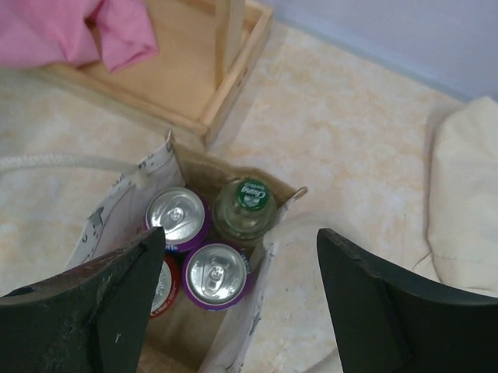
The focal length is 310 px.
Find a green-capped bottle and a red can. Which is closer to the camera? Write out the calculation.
Green-capped bottle: at (247, 208), depth ≈ 23.7 cm
Red can: at (165, 287), depth ≈ 26.5 cm
Compare the depths: 23.7 < 26.5
Closer to the camera: green-capped bottle
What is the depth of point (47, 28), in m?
0.389
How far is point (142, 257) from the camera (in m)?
0.114
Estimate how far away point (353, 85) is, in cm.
49.1
